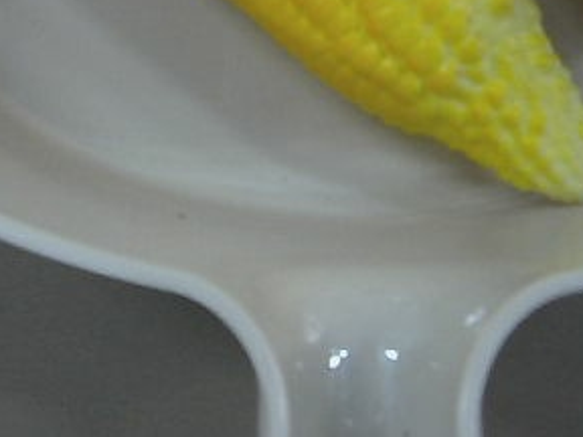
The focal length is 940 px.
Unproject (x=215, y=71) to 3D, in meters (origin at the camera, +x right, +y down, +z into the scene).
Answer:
(-0.016, -0.031, 0.196)

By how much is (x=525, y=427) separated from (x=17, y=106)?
5.10 inches

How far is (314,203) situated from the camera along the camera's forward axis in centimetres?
19.4

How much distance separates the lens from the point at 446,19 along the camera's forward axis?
161 mm

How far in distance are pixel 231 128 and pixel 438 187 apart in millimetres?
44

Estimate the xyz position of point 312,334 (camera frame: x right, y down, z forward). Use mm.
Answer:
(3, 18, 147)

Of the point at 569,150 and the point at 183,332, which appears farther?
the point at 183,332

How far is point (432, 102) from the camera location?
0.170 meters

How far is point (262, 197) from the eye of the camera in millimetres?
194

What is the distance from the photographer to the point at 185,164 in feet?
0.642

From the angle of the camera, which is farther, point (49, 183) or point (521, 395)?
point (521, 395)

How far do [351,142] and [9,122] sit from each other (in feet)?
0.232

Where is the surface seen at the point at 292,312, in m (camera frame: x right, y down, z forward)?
(0.000, 0.015, 0.149)

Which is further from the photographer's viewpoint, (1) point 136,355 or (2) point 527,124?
(1) point 136,355

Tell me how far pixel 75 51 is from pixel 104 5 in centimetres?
1.1

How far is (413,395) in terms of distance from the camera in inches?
5.62

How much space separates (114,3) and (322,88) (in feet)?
0.155

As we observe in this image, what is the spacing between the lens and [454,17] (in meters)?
0.161

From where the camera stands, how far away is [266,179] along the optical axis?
0.195 metres

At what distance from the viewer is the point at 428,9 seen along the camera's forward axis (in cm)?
16.1

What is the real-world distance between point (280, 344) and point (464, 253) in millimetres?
40
